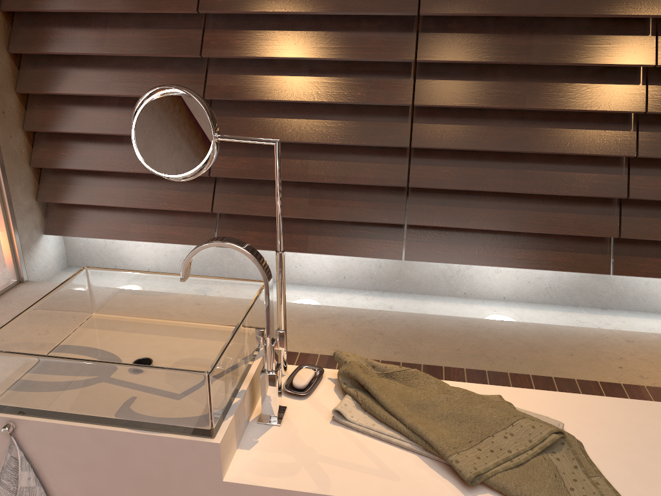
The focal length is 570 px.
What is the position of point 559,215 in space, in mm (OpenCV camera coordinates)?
(1077, -153, 2686)

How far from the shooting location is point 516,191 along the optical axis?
8.65ft

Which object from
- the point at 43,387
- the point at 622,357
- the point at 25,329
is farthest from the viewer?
the point at 622,357

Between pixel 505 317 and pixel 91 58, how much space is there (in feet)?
7.94

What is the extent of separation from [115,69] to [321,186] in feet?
3.79

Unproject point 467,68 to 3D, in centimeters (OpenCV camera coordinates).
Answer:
(61, -80, 255)

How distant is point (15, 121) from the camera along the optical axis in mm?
2875

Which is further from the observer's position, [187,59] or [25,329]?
[187,59]

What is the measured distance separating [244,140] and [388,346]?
160 cm

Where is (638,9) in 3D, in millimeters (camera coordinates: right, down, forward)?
(1237, -959, 2301)

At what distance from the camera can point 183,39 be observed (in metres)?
2.66

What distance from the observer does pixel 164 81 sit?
2746 millimetres

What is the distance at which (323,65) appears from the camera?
265 centimetres

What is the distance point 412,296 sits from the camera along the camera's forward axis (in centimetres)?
307

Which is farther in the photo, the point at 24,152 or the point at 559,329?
the point at 24,152

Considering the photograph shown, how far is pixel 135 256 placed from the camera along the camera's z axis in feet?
10.8

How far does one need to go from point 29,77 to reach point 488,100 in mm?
2227

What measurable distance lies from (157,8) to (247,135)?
0.68 metres

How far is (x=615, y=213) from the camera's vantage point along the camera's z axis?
8.71 ft

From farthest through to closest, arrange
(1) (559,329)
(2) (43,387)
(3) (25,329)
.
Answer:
(1) (559,329)
(3) (25,329)
(2) (43,387)

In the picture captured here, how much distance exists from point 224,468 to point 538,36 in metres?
2.22

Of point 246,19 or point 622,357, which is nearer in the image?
point 622,357

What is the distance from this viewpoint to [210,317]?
1230 millimetres
